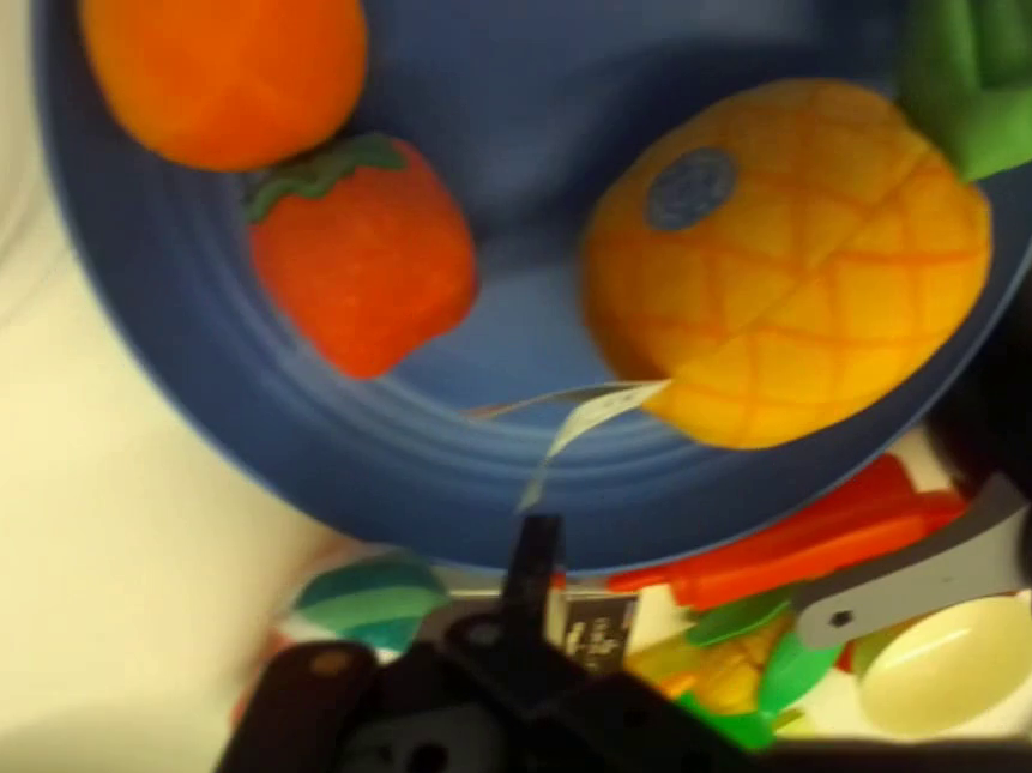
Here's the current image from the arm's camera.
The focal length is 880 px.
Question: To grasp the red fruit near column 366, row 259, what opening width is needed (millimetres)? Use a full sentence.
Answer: Side to side, the width of the red fruit near column 366, row 259 is about 49mm.

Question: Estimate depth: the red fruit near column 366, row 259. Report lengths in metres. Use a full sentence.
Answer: Seen from the camera, the red fruit near column 366, row 259 lies at a depth of 0.199m.

